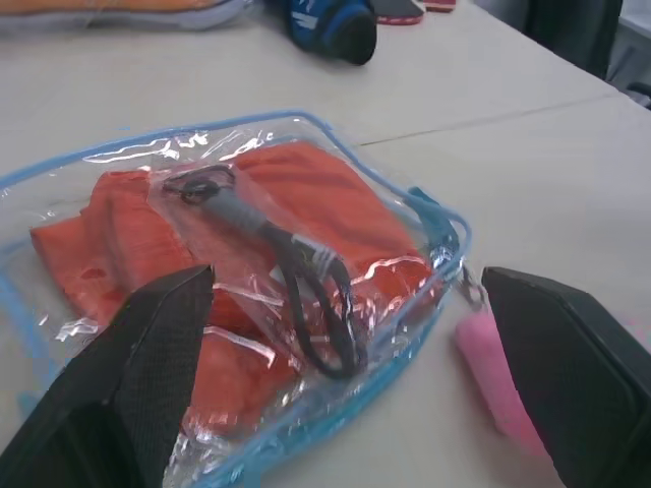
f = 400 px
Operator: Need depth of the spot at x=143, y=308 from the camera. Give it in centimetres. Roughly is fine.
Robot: Maybe 7 centimetres.
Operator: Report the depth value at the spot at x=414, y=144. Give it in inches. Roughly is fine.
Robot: About 14 inches from the camera.
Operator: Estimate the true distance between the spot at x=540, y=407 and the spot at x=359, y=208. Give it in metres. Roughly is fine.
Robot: About 0.16 metres.
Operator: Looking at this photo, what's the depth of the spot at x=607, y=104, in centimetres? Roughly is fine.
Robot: Roughly 49 centimetres from the viewpoint.
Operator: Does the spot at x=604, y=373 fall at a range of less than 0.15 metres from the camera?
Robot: yes
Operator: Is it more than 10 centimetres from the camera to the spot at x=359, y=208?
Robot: yes
